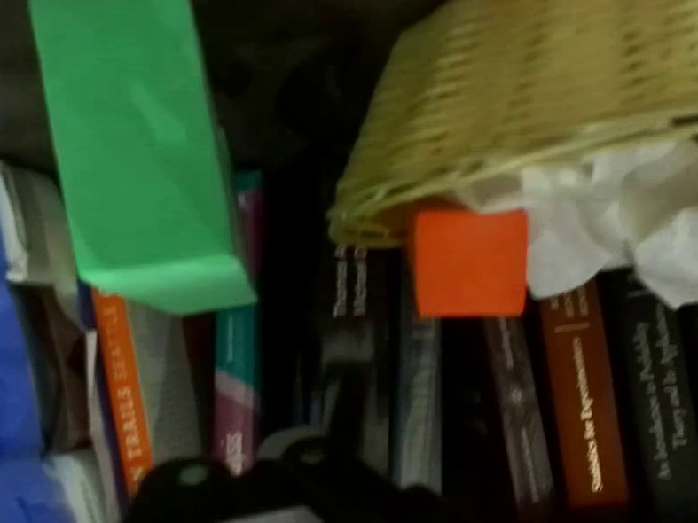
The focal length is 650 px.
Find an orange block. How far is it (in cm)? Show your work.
Position in the image: (470, 263)
Edge pixels: (408, 260), (526, 260)
Apparent size = 526 - 408 = 118 px
Real size ≈ 3.7 cm
Depth = focal length · real size / apparent size = 650 · 3.7 / 118 = 20.4 cm
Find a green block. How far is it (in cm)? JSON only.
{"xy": [141, 160], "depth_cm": 15.5}
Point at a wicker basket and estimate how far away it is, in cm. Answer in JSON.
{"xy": [622, 98], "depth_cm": 14.7}
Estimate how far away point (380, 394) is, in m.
0.30
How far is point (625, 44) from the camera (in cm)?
15.4
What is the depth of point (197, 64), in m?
0.16
